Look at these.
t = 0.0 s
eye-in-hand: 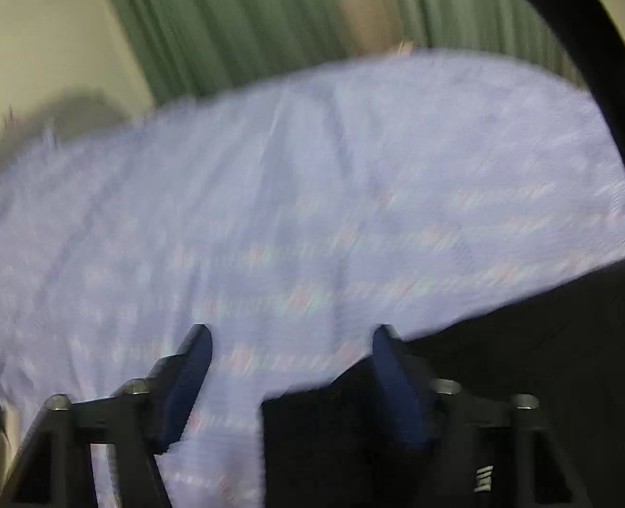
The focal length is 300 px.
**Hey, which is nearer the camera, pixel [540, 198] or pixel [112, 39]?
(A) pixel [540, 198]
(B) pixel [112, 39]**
(A)

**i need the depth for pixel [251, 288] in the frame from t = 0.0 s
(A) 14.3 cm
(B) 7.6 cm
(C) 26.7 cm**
(C)

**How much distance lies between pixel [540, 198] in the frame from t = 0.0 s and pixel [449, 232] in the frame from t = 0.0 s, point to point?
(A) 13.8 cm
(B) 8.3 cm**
(A)

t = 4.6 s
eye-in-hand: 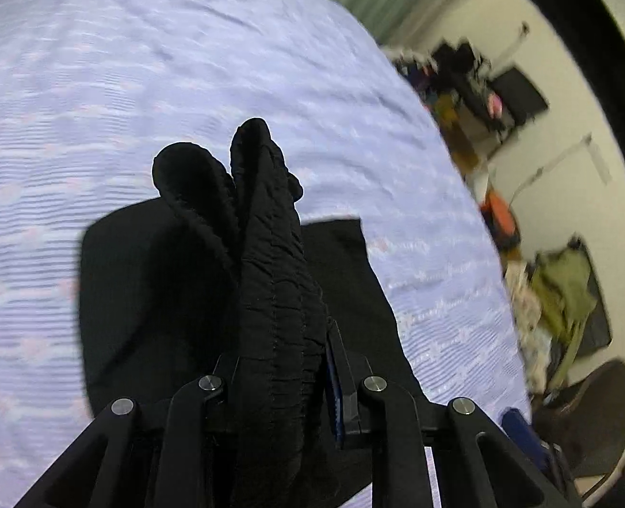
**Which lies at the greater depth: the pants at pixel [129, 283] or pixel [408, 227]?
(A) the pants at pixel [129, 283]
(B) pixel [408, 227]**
(B)

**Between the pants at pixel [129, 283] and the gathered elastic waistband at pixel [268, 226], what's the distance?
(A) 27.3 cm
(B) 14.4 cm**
(B)

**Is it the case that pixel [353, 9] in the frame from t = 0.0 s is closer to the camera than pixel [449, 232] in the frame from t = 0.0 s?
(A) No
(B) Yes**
(A)

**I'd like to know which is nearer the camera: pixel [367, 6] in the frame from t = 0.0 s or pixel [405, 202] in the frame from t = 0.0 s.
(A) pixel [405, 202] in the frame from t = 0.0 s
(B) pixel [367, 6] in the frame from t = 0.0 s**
(A)

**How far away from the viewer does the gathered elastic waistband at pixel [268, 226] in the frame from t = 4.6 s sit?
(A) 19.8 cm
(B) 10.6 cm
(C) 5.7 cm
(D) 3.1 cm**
(B)

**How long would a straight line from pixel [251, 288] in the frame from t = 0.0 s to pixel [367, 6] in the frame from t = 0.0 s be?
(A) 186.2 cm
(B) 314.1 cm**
(A)

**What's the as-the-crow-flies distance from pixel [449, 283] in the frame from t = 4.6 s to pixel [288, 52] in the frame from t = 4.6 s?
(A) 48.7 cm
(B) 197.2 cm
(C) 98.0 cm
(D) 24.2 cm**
(A)

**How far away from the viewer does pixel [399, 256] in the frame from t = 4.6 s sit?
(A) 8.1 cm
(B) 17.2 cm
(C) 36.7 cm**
(C)

